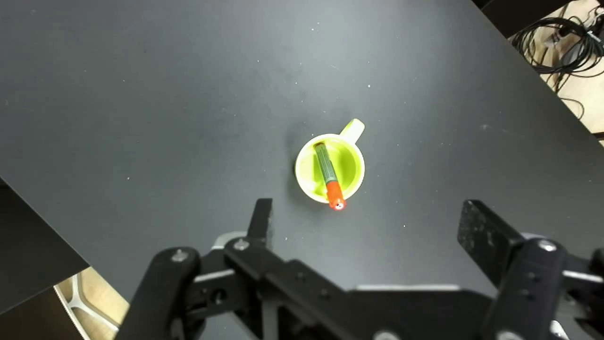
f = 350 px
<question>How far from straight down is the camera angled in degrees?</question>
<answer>3</answer>
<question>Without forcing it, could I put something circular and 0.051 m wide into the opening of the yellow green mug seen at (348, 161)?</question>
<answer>yes</answer>
